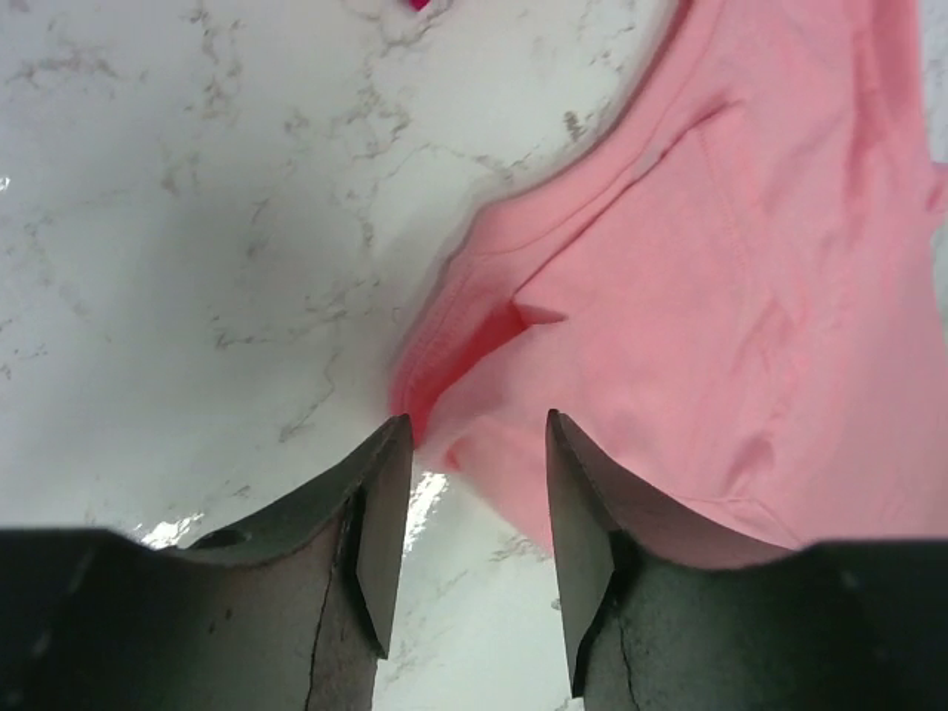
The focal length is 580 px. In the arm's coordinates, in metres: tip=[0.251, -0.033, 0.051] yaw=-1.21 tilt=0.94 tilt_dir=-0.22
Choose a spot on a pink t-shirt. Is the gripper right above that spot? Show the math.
Pink t-shirt: pixel (713, 292)
Spot straight below the gripper: (400, 403)
Offset right in the picture ≈ 0.163 m
Offset up in the picture ≈ 0.032 m
Picture right, in the arm's axes = (cos(yaw), sin(yaw)) = (cos(-1.21), sin(-1.21)) = (0.353, -0.936)
Picture up, in the arm's axes = (-sin(yaw), cos(yaw)) = (0.936, 0.353)
Move = offset right * picture right + offset up * picture up = 0.163 * (0.353, -0.936) + 0.032 * (0.936, 0.353) = (0.087, -0.141) m
Target = tip + move = (0.251, -0.033) + (0.087, -0.141) = (0.338, -0.174) m
Length of the move = sqrt(0.087^2 + (-0.141)^2) = 0.166 m
Lined up (within 0.02 m)? 0.166 >= 0.02, so no
